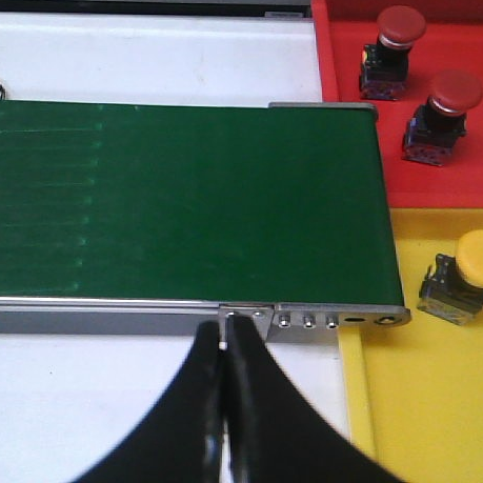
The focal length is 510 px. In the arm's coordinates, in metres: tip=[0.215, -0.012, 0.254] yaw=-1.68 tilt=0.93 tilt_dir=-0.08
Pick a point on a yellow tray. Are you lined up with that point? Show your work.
Yellow tray: pixel (458, 404)
Going straight down, the gripper lands at: (248, 480)
Gap right in the picture: about 0.137 m
Gap up in the picture: about 0.041 m
Picture right, in the arm's axes = (cos(yaw), sin(yaw)) = (cos(-1.68), sin(-1.68)) = (-0.109, -0.994)
Picture up, in the arm's axes = (-sin(yaw), cos(yaw)) = (0.994, -0.109)
Move = gap right * picture right + gap up * picture up = 0.137 * (-0.109, -0.994) + 0.041 * (0.994, -0.109) = (0.026, -0.141) m
Target = tip + move = (0.215, -0.012) + (0.026, -0.141) = (0.241, -0.153) m
Length of the move = sqrt(0.026^2 + (-0.141)^2) = 0.143 m
Lined up (within 0.02 m)? 0.143 >= 0.02, so no
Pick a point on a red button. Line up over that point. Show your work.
Red button: pixel (401, 24)
Going straight down, the gripper lands at: (248, 480)
Gap right in the picture: about 0.134 m
Gap up in the picture: about 0.303 m
Picture right, in the arm's axes = (cos(yaw), sin(yaw)) = (cos(-1.68), sin(-1.68)) = (-0.109, -0.994)
Picture up, in the arm's axes = (-sin(yaw), cos(yaw)) = (0.994, -0.109)
Move = gap right * picture right + gap up * picture up = 0.134 * (-0.109, -0.994) + 0.303 * (0.994, -0.109) = (0.287, -0.166) m
Target = tip + move = (0.215, -0.012) + (0.287, -0.166) = (0.502, -0.178) m
Length of the move = sqrt(0.287^2 + (-0.166)^2) = 0.332 m
Lined up already (within 0.02 m)? 0.332 >= 0.02, so no
